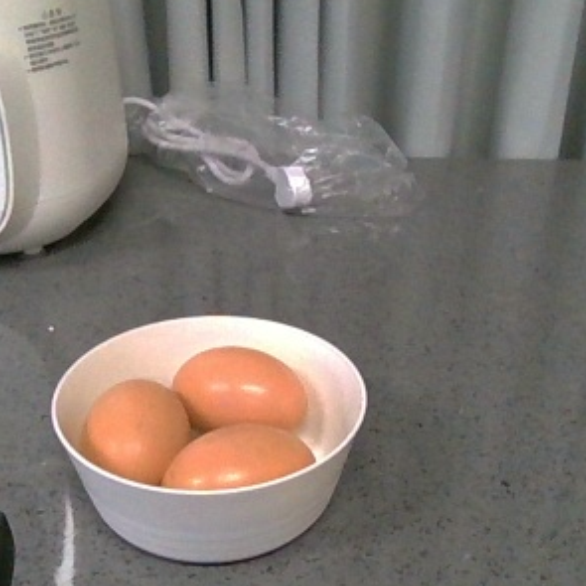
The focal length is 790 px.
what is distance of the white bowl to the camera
26.6 cm
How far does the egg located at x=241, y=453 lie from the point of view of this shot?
27.7 cm
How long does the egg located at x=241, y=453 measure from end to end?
5.0 cm
